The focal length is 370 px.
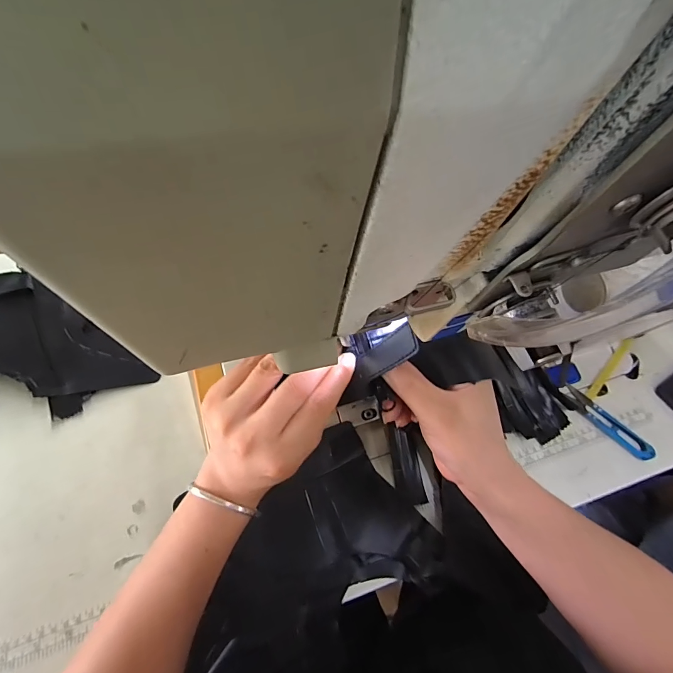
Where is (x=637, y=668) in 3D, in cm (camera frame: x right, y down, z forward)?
(22.1, 24.4, 27.2)

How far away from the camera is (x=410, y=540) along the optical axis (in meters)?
0.365

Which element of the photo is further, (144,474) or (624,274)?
(144,474)

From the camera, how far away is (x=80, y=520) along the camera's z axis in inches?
14.64

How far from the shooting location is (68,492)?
1.260 ft

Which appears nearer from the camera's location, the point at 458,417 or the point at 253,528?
the point at 458,417

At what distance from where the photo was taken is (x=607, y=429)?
1.466 ft

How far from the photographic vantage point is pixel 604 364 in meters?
0.504

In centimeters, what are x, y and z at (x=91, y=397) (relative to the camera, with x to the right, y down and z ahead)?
(-28.3, 7.0, 42.9)

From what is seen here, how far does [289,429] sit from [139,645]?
0.559ft

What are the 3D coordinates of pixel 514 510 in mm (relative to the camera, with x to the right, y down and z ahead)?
(122, 119, 253)

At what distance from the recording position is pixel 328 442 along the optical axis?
0.399 meters

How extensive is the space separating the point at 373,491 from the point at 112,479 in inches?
10.80

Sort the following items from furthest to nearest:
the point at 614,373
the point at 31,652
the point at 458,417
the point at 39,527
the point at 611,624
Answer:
the point at 614,373
the point at 39,527
the point at 31,652
the point at 611,624
the point at 458,417

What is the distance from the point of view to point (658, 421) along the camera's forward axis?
45.7cm

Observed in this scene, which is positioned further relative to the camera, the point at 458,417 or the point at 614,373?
the point at 614,373

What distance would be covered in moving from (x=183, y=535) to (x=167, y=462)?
6.10 inches

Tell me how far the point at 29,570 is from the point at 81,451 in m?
0.111

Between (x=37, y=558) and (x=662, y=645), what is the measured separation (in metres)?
0.523

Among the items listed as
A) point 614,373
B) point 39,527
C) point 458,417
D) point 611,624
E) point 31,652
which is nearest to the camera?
point 458,417

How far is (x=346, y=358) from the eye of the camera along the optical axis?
0.851 ft

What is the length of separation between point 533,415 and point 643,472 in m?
0.136

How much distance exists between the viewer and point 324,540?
0.361 metres
